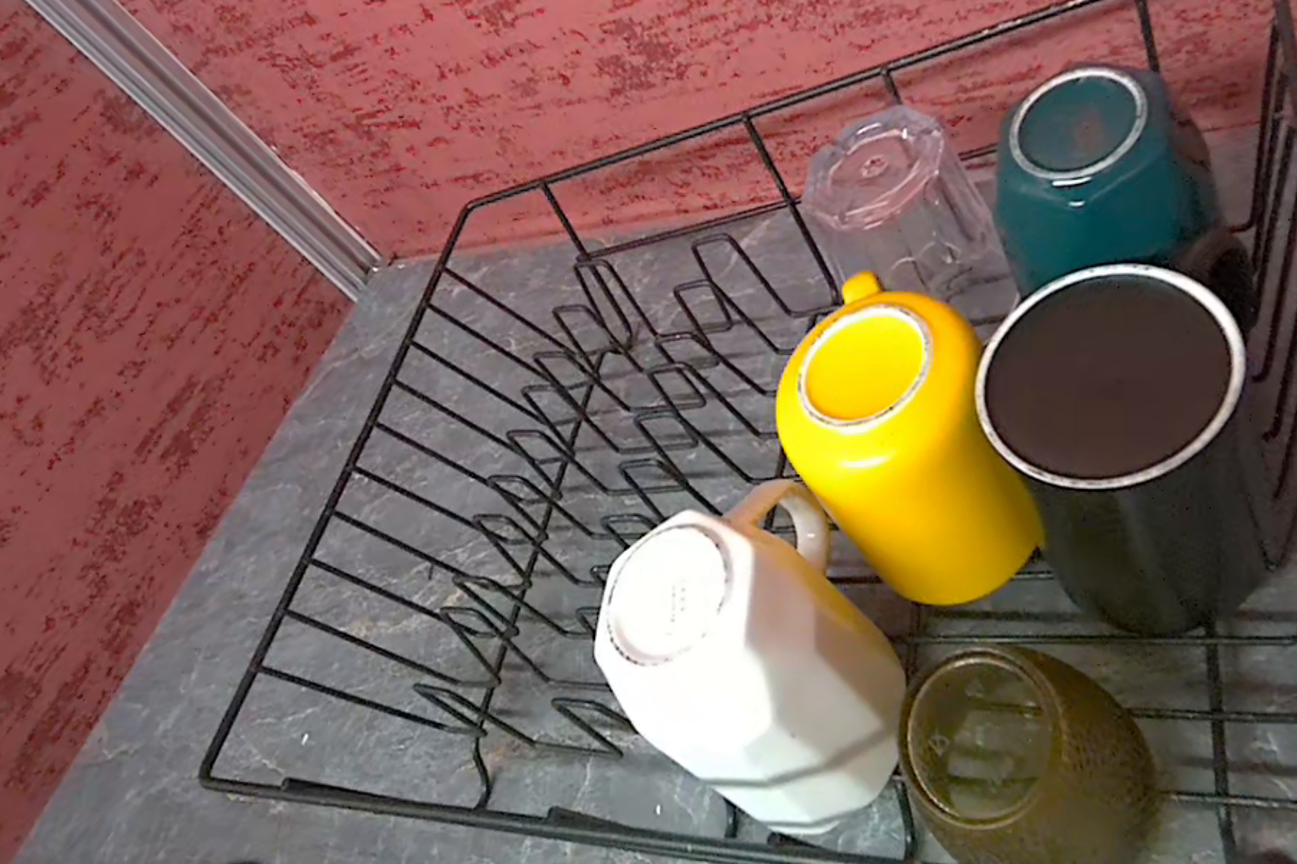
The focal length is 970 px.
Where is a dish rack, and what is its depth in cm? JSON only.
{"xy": [491, 752], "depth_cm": 50.0}
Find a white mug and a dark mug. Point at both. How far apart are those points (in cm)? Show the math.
White mug: pixel (749, 667), depth ≈ 29.7 cm
Dark mug: pixel (1115, 362), depth ≈ 30.1 cm
Difference in the image plane ≈ 14.3 cm
Depth difference = 30.1 - 29.7 = 0.4 cm
Total distance = √(difference in the image plane² + depth difference²) = √(14.3² + 0.4²) = 14.3 cm
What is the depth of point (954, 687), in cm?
28.6
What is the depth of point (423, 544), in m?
0.630
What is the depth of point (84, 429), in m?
0.754
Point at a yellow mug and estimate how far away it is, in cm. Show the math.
Location: (893, 457)
Edge pixels: (801, 476), (977, 416)
Apparent size = √((977 - 801)² + (476 - 416)²) = 186 px
Physical size ≈ 6.4 cm
Depth = focal length × physical size / apparent size = 970 × 6.4 / 186 = 33.4 cm
